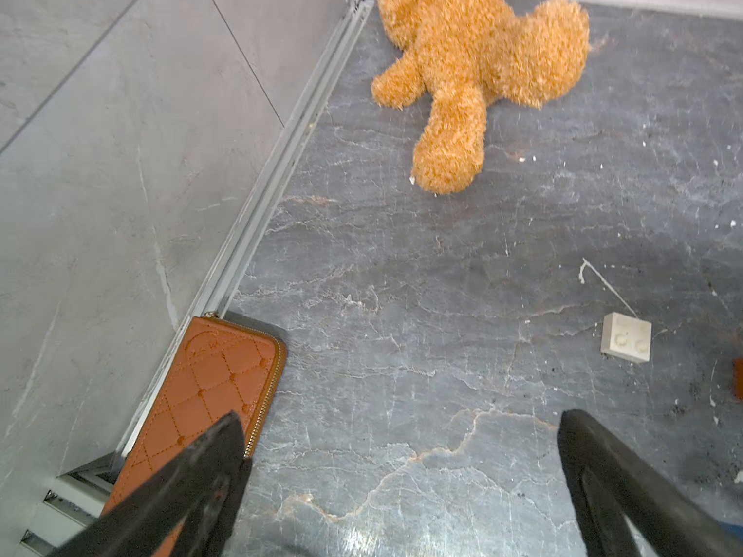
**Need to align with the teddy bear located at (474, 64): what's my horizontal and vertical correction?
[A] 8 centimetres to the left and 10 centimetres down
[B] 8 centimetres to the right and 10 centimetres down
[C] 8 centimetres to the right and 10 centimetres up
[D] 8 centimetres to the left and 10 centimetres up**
C

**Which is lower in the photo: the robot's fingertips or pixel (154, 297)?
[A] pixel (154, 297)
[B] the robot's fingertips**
B

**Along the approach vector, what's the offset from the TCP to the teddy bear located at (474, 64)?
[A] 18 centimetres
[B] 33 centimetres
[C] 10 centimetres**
B

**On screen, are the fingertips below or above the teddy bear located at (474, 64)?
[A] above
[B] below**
B

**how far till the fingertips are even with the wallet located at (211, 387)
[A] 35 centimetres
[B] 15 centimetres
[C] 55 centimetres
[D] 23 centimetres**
B

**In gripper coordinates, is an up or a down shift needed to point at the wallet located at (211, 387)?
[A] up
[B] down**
B

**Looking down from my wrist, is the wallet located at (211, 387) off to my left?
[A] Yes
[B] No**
A

